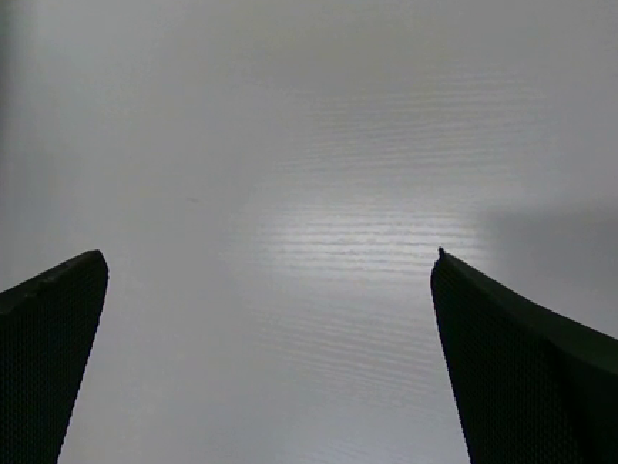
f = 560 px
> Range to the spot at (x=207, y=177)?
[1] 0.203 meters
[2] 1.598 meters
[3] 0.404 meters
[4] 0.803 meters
3
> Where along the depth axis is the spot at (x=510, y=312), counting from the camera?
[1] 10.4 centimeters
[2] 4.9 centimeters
1
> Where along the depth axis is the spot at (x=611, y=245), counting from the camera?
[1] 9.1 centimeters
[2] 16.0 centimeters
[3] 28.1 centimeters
3
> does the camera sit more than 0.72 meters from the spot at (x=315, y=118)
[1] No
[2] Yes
1
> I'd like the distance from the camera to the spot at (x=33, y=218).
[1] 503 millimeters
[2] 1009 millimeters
1
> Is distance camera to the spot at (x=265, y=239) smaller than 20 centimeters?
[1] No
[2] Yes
1
